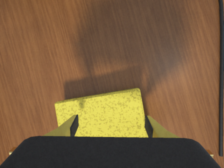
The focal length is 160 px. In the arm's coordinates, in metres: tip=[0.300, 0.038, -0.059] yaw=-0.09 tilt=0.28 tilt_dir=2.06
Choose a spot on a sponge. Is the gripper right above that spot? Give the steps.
Sponge: pixel (105, 114)
Spot straight below the gripper: (113, 118)
Error right in the image ≈ -0.008 m
Error up in the image ≈ 0.004 m
Image right, in the arm's axes = (cos(yaw), sin(yaw)) = (cos(-0.09), sin(-0.09)) = (0.996, -0.090)
Image up, in the arm's axes = (-sin(yaw), cos(yaw)) = (0.090, 0.996)
Move = error right × image right + error up × image up = -0.008 × (0.996, -0.090) + 0.004 × (0.090, 0.996) = (-0.008, 0.005) m
Goal = tip + move = (0.300, 0.038) + (-0.008, 0.005) = (0.292, 0.043) m
Length of the move = √((-0.008)² + 0.005²) = 0.009 m
Lined up (within 0.02 m)? 0.009 < 0.02, so yes
